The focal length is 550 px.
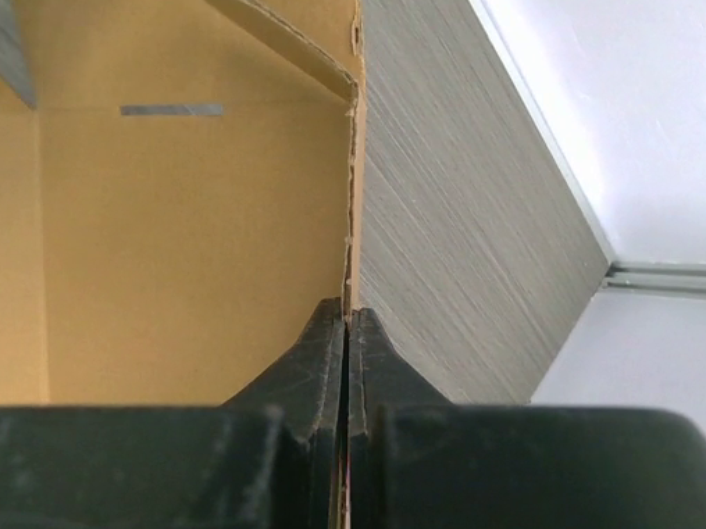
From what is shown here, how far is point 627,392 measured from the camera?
0.582m

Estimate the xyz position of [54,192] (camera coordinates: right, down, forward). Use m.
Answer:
(-0.152, -0.037, 0.275)

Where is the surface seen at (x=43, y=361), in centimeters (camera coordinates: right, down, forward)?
(-16.0, 5.0, 28.3)

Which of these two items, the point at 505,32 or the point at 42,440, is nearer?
the point at 42,440

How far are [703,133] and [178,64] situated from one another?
499 mm

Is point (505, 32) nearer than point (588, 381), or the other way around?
point (505, 32)

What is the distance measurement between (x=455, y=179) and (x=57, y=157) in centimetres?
35.1

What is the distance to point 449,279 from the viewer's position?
52.0cm

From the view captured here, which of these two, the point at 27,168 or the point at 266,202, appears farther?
the point at 27,168

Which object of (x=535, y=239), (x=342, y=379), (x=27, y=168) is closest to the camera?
(x=342, y=379)

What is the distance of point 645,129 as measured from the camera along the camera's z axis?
54.4cm

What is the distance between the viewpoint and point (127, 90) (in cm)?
24.8

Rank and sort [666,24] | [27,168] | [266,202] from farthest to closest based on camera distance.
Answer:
[666,24] > [27,168] > [266,202]

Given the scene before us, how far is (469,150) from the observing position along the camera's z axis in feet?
1.732

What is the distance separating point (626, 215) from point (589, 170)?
74 mm

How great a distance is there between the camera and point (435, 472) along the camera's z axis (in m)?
0.032

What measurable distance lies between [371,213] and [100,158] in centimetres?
24.9

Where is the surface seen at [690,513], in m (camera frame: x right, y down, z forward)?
(0.019, 0.014, 0.031)

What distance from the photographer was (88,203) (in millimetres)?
265

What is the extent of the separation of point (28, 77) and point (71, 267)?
0.103 m

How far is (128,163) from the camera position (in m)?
0.251

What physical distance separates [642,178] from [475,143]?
206 mm

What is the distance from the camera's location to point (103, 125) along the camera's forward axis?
0.257m
